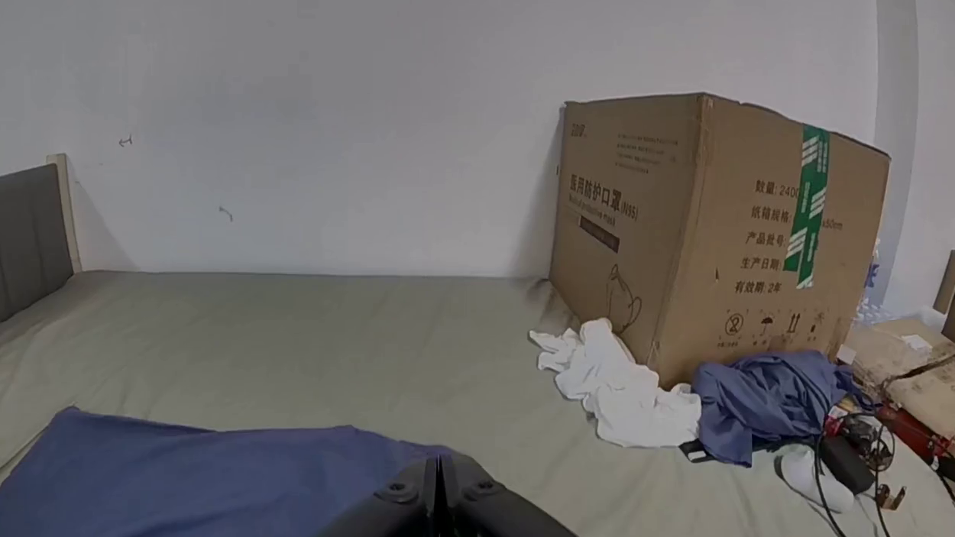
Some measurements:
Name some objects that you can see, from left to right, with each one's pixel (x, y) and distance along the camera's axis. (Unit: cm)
1. white cloth: [626, 400], 59.0 cm
2. large brown cardboard box: [704, 228], 56.4 cm
3. dark blue crumpled cloth: [778, 396], 53.2 cm

